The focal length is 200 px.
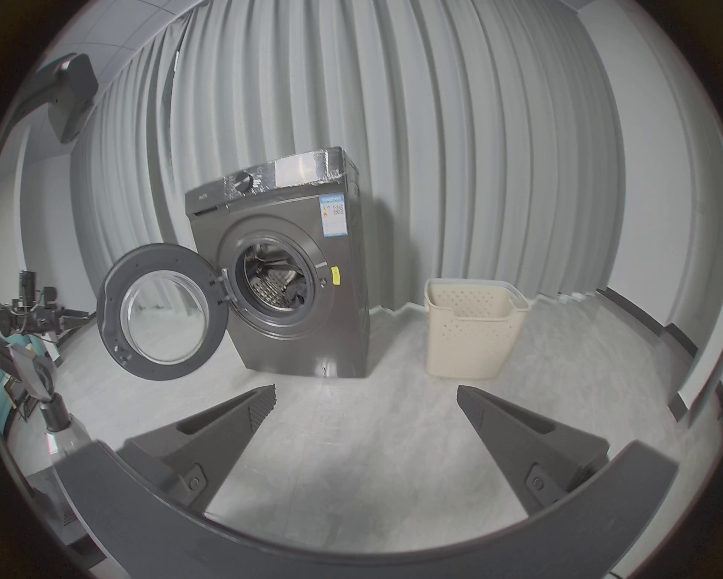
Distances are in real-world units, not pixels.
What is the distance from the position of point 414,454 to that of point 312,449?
333mm

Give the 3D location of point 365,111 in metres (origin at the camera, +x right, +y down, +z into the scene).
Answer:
(0.021, -0.949, 0.818)

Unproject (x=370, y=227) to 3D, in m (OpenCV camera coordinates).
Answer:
(0.051, -0.359, 1.103)

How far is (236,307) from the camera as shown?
27.49 inches

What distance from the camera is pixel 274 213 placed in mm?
527

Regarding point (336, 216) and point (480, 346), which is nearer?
point (336, 216)

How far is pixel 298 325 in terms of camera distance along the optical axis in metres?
0.696

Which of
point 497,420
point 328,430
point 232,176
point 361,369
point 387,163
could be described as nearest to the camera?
point 497,420

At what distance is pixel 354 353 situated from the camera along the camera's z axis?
0.728 meters

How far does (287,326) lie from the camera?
705 millimetres

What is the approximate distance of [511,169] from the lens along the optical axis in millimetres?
859

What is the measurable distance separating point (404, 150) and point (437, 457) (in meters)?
1.357

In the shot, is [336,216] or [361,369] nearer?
[336,216]

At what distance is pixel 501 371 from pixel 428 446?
485 mm

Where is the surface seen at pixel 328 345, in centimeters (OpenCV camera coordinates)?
(-12.5, 21.3, 72.0)

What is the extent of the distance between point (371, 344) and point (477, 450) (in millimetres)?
689

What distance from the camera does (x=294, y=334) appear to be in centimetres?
71.6

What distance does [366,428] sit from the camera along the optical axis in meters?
0.596

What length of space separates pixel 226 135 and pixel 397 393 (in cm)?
170.6

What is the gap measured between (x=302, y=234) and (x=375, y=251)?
672 millimetres

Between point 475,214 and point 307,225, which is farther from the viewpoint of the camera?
point 475,214

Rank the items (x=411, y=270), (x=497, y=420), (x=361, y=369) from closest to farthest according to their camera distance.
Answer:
(x=497, y=420) → (x=361, y=369) → (x=411, y=270)

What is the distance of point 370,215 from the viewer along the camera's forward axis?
1075 millimetres
